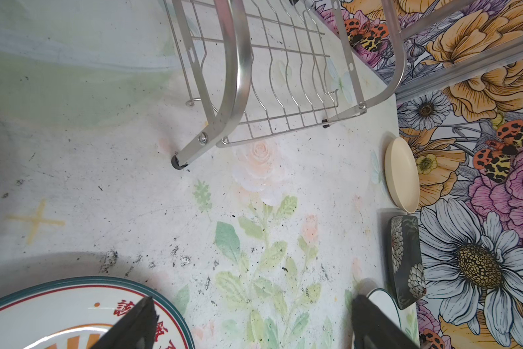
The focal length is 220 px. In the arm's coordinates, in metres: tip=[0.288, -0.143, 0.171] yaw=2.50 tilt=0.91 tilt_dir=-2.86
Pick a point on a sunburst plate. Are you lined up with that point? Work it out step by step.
Sunburst plate: pixel (47, 335)
Spot straight below the gripper: (151, 269)
Error right in the image ≈ -0.070 m
Error up in the image ≈ -0.037 m
Image right, in the arm's axes = (cos(yaw), sin(yaw)) = (cos(2.50), sin(2.50)) = (-0.801, 0.598)
Image up, in the arm's axes = (-sin(yaw), cos(yaw)) = (-0.598, -0.801)
Move = error right * image right + error up * image up = -0.070 * (-0.801, 0.598) + (-0.037) * (-0.598, -0.801) = (0.078, -0.012) m
Goal = tip + move = (0.288, -0.143) + (0.078, -0.012) = (0.366, -0.155) m
Distance to move = sqrt(0.078^2 + (-0.012)^2) = 0.079 m
Lined up (within 0.02 m)? 0.079 >= 0.02, so no
